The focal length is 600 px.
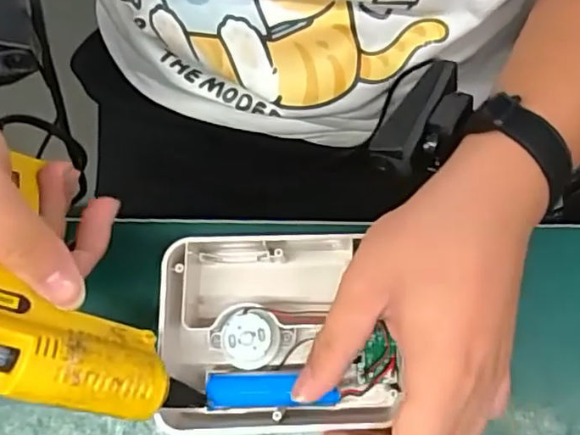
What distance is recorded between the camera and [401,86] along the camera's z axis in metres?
0.412

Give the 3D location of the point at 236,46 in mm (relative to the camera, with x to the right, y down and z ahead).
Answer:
(-35, -116, 406)

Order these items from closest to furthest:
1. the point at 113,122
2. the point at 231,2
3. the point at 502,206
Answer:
the point at 502,206 → the point at 231,2 → the point at 113,122

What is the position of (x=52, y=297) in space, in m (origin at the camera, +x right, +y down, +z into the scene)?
(-0.103, 0.034, 0.282)

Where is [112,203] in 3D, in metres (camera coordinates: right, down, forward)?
(-0.089, -0.008, 0.320)

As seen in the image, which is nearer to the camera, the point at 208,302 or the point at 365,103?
the point at 208,302

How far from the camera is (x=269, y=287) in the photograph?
0.352 meters

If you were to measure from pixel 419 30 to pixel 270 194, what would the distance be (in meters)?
0.185

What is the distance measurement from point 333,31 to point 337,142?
102 millimetres

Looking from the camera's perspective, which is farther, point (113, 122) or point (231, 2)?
point (113, 122)

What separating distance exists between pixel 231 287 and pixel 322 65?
16.0cm

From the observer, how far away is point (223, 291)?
1.168ft

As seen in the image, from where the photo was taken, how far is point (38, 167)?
1.068ft

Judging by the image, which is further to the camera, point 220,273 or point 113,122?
point 113,122

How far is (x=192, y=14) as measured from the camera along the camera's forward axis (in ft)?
1.325

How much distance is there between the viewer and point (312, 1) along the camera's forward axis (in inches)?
14.91

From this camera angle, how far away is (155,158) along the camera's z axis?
528 millimetres

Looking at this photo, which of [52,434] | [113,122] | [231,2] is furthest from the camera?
[113,122]

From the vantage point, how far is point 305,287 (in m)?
0.347

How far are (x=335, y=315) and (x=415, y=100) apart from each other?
0.125 m

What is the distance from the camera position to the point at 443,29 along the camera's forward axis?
0.387 m

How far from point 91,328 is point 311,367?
0.345ft
